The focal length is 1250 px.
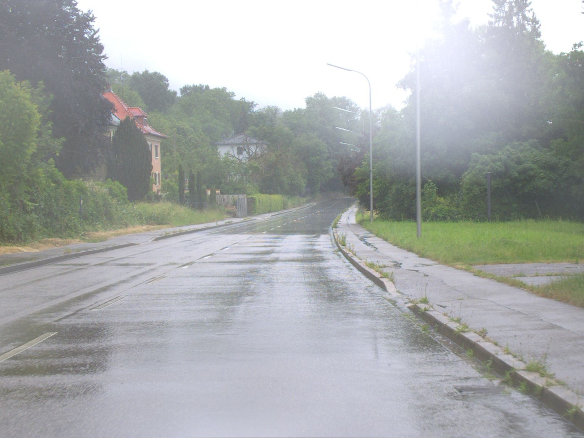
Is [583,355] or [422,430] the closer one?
[422,430]

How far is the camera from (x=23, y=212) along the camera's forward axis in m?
42.2

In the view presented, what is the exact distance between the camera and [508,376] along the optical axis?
10936 mm

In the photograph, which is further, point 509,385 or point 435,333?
point 435,333

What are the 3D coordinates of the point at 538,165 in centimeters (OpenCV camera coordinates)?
(1240, -269, 6302)

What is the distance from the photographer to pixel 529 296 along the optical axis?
18.6m

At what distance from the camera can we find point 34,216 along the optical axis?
43.9m

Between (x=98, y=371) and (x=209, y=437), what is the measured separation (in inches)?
116

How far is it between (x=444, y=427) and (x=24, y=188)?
35829 mm

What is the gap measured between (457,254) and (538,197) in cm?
3726

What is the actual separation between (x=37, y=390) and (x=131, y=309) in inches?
294

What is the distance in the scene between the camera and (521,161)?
2490 inches

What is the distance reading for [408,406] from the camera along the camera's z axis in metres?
9.49

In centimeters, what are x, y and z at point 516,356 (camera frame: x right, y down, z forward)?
(205, 125, 1145)

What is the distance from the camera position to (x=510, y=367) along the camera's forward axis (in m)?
11.2

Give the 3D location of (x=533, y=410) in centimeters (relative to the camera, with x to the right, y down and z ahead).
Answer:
(182, 144, 948)

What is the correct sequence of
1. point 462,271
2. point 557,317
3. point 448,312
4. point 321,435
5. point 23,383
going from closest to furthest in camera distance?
point 321,435, point 23,383, point 557,317, point 448,312, point 462,271

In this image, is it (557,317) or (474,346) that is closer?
(474,346)

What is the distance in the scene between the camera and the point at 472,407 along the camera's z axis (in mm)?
9451

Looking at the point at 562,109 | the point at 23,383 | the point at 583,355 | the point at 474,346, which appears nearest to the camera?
the point at 23,383

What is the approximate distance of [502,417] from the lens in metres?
9.02

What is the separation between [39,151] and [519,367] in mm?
31438

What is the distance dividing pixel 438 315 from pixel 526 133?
59.8 metres
